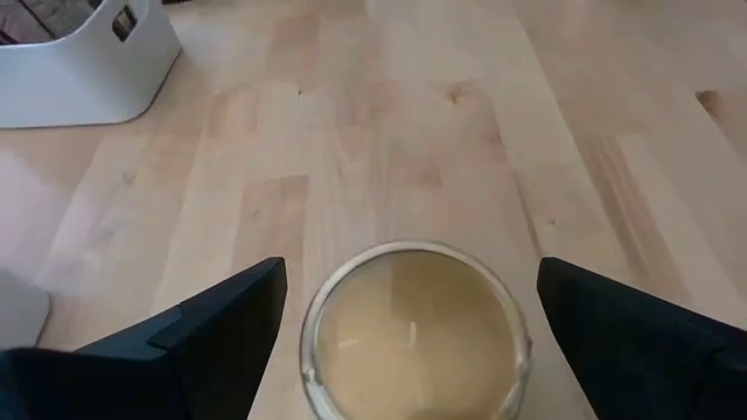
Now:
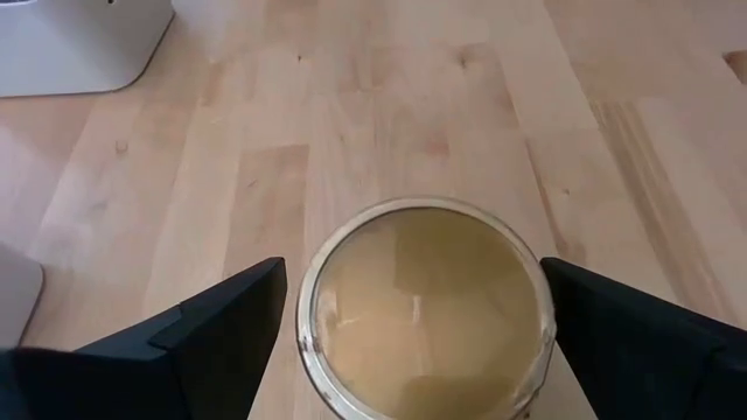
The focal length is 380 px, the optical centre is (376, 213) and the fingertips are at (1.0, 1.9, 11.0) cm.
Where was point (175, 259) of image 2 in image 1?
[180, 286]
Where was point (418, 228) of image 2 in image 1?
[411, 267]
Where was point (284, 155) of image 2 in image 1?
[285, 186]
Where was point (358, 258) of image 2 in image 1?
[357, 294]
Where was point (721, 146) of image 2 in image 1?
[696, 180]
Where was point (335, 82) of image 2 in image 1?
[334, 116]
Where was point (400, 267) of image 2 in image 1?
[395, 302]
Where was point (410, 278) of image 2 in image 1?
[404, 313]
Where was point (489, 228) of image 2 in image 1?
[472, 269]
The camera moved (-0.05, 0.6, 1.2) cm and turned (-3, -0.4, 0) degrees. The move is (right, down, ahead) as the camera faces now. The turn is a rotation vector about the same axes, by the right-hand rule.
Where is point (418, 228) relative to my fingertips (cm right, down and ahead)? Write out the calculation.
In image 1: (411, 267)
Lens distortion: small
With the camera's turn undone = (411, 267) rotated by (3, 0.4, 0) degrees = (413, 247)
Disparity in y = 247 - 228 = 19 px
Pixels from centre = 247 - 213 = 34 px
Depth = (focal length × move down - pixels from centre × move ahead) / disparity = (380 × 0.6 - 34 × 1.2) / 19 = (228 - 40.8) / 19 = 187.2 / 19 = 9.9 cm
Right of the camera = (x - centre x) × depth / focal length = (418 - 376) × 9.9 / 380 = 1.1 cm
Down from the camera = (y - centre y) × depth / focal length = (228 - 213) × 9.9 / 380 = 0.4 cm
From the fingertips = (right, down, depth) - fingertips = (1.1, 0.4, 9.9) - (1.0, 1.9, 11.0) = (0.1, -1.5, -1.1) cm
Is that point where the fingertips would close? no
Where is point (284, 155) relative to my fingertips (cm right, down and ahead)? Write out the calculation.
In image 1: (285, 186)
Lens distortion: small
With the camera's turn undone = (285, 186) rotated by (3, 0.4, 0) degrees = (287, 166)
Disparity in y = 166 - 155 = 11 px
Pixels from centre = 166 - 213 = -47 px
Depth = (focal length × move down - pixels from centre × move ahead) / disparity = (380 × 0.6 - (-47) × 1.2) / 11 = (228 - (-56.4)) / 11 = 284.4 / 11 = 25.9 cm
Right of the camera = (x - centre x) × depth / focal length = (284 - 376) × 25.9 / 380 = -6.3 cm
Down from the camera = (y - centre y) × depth / focal length = (155 - 213) × 25.9 / 380 = -4.0 cm
From the fingertips = (right, down, depth) - fingertips = (-6.3, -4.0, 25.9) - (1.0, 1.9, 11.0) = (-7.3, -5.9, 14.9) cm
Is that point where the fingertips would close? no
